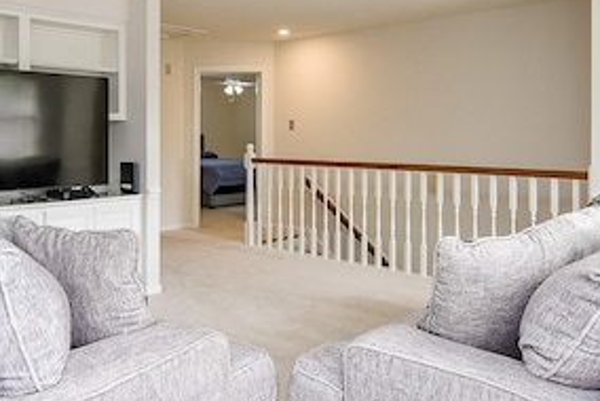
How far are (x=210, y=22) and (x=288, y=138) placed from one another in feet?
6.51

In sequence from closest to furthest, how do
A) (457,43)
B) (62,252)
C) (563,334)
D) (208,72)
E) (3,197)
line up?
(563,334) → (62,252) → (3,197) → (457,43) → (208,72)

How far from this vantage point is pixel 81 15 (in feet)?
14.2

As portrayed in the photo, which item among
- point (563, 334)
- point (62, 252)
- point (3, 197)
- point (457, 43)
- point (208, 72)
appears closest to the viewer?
point (563, 334)

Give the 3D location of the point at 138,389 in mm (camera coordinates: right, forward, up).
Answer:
(-415, 1628, -476)

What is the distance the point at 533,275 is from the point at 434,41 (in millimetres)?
4827

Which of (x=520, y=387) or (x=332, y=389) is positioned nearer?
(x=520, y=387)

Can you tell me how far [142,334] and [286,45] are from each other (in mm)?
6155

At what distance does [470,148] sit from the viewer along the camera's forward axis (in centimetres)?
611

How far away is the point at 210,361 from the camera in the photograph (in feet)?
5.91

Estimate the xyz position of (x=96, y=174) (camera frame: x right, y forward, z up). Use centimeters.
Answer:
(-146, 444, 20)

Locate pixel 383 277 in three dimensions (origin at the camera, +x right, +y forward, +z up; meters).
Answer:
(0.64, 5.04, -0.59)

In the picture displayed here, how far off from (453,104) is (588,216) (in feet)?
13.7

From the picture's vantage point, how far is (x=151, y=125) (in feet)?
14.8

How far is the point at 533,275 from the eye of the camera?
1802 mm

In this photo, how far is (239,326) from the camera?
383 cm

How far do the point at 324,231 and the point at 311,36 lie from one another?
2.48 meters

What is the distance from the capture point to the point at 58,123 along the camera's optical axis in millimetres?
4159

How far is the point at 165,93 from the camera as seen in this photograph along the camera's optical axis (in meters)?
7.30

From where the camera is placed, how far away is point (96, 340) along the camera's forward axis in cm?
185

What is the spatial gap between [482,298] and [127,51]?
3604 millimetres

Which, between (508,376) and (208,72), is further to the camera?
(208,72)

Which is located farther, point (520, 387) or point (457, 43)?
point (457, 43)
